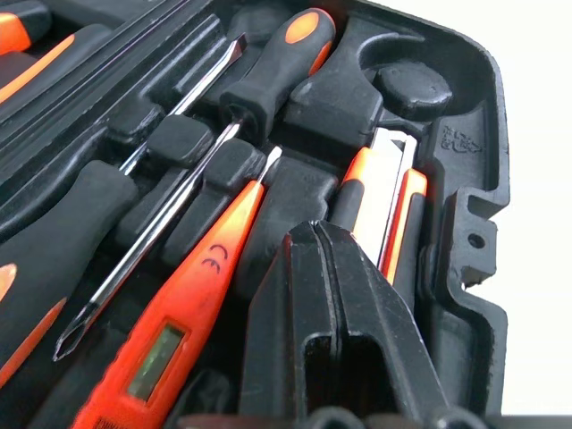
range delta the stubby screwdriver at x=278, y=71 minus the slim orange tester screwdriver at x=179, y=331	53 millimetres
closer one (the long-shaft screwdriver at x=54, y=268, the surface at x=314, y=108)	The long-shaft screwdriver at x=54, y=268
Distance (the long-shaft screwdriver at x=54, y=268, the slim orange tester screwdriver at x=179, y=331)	37 millimetres
